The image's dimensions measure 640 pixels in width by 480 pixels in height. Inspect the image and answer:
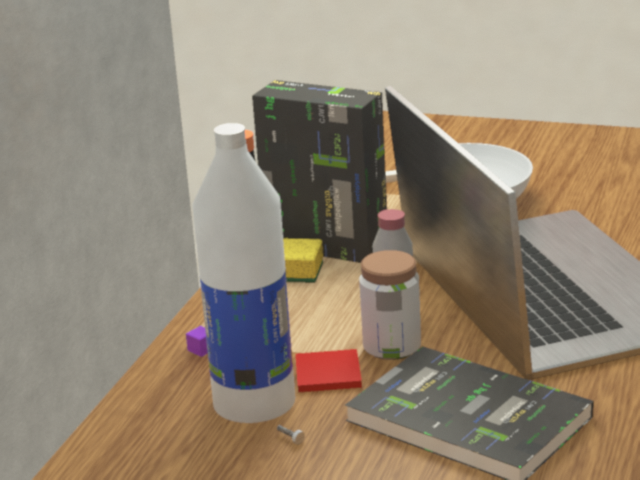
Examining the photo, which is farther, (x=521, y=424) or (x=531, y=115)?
(x=531, y=115)

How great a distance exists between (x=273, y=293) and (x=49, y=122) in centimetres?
70.5

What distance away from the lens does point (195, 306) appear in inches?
70.05

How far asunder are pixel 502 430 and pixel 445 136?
1.134 ft

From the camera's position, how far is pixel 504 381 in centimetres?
154.4

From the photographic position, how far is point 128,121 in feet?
7.55

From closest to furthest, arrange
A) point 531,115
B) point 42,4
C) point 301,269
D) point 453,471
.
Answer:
point 453,471
point 301,269
point 42,4
point 531,115

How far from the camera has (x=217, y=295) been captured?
1.48 meters

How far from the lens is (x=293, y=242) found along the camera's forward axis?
184.6cm

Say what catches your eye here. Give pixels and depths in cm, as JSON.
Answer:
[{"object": "bolt", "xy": [295, 435], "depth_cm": 148.9}, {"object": "box", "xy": [324, 162], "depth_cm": 181.8}]

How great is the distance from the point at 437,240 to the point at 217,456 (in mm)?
416

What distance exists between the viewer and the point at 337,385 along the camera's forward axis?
62.38 inches

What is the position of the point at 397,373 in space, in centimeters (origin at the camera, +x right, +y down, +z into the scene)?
(8.3, 14.2, 157.2)

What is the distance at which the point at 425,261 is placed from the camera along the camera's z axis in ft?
5.96

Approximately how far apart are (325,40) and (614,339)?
3966 millimetres

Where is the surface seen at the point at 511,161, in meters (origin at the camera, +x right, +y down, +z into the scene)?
(0.262, -0.107, 2.020)

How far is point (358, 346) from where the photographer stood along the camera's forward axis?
5.473ft

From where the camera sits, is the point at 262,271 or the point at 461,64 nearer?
the point at 262,271
